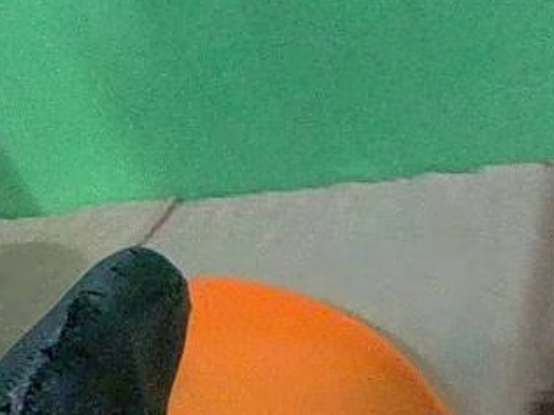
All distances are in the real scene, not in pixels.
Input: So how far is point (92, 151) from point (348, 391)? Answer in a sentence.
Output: It comes to 10.7 in.
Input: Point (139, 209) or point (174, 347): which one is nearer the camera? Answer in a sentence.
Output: Point (174, 347) is closer to the camera.
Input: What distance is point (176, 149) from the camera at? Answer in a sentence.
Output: It's about 17.4 in away.
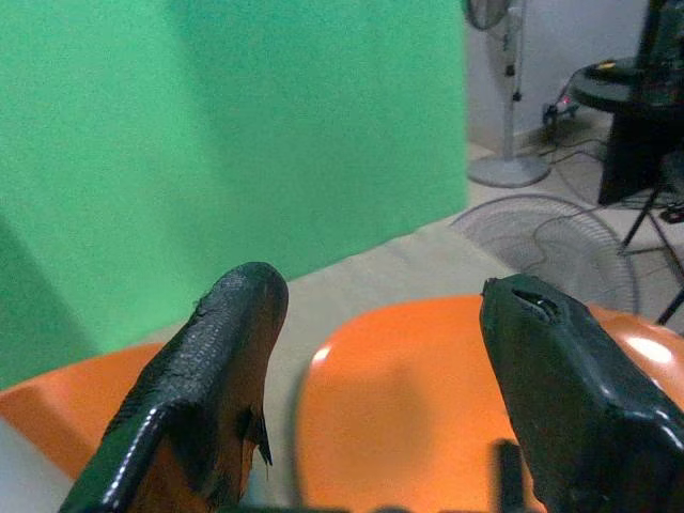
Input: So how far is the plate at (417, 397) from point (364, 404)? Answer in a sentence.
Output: It comes to 1.3 in.
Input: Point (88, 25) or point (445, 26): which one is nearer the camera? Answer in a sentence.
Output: Point (88, 25) is closer to the camera.
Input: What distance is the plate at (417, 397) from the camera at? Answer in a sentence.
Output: It's about 10.8 in away.
